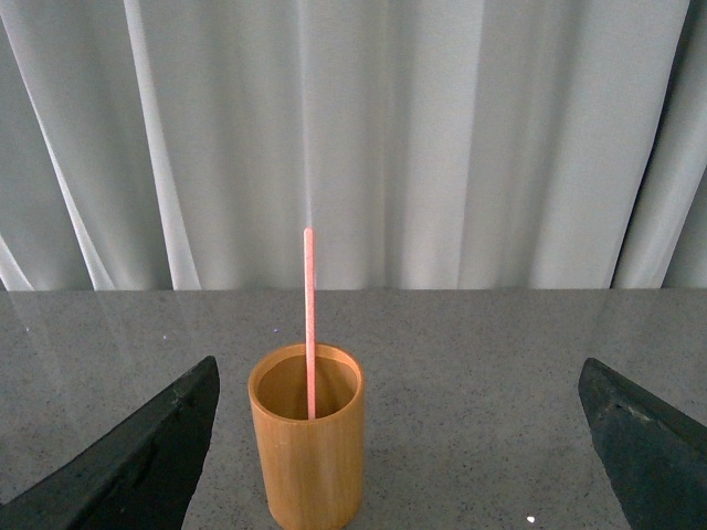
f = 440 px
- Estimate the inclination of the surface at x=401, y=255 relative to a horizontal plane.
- 89°
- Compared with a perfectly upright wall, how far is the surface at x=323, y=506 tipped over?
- 0°
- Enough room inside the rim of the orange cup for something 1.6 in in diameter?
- yep
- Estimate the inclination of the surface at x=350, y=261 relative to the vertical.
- 2°
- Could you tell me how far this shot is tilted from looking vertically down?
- 61°
